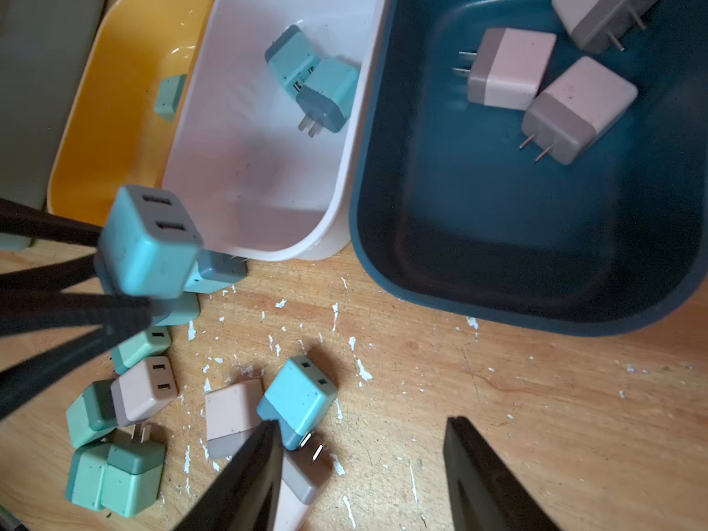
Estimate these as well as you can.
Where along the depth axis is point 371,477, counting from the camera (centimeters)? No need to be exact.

Roughly 22 cm

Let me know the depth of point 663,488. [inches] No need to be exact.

Roughly 6 in

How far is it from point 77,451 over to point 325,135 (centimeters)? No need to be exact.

Roughly 35 cm

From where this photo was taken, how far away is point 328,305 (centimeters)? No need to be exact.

Roughly 25 cm

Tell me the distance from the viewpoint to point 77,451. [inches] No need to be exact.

Roughly 11 in

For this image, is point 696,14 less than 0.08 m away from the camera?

No

